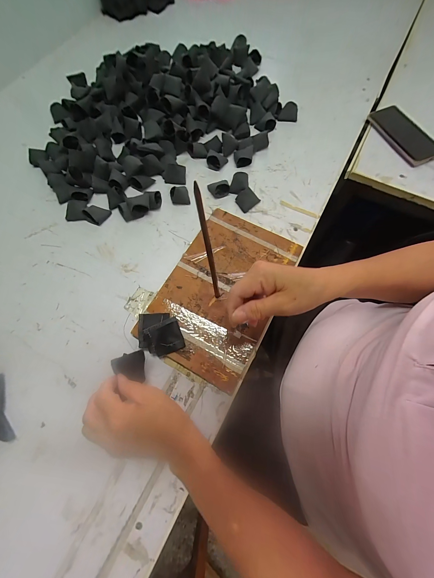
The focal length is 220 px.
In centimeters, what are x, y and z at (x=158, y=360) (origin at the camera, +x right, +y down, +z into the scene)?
(-9.0, 10.9, 34.4)

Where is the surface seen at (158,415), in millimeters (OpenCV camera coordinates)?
(-60, 130, 230)

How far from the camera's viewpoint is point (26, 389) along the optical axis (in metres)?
0.334

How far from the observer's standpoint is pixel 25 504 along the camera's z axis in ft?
0.951

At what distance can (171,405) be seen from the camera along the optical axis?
0.248 metres

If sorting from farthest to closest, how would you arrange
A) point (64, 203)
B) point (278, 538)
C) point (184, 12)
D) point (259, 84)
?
point (184, 12), point (259, 84), point (64, 203), point (278, 538)

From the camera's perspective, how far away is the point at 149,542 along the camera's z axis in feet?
0.898

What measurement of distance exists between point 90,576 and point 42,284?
405 millimetres

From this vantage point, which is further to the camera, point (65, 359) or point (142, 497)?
point (65, 359)

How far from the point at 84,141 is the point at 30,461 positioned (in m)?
0.589

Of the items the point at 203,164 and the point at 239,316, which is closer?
the point at 239,316

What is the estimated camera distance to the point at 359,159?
1.562ft

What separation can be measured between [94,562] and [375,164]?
0.780 m

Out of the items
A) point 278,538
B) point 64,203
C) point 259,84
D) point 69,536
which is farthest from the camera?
point 259,84

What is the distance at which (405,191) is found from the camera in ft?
1.442

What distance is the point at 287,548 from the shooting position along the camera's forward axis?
20.4 centimetres

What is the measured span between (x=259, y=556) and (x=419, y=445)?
0.557 ft

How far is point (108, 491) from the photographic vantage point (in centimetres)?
29.2

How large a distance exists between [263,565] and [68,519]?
248mm

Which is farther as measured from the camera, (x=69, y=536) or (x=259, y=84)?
(x=259, y=84)

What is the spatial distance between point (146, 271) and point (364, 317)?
349mm

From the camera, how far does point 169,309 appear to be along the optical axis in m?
0.362

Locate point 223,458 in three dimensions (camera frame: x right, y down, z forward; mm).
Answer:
(19, 516, 684)
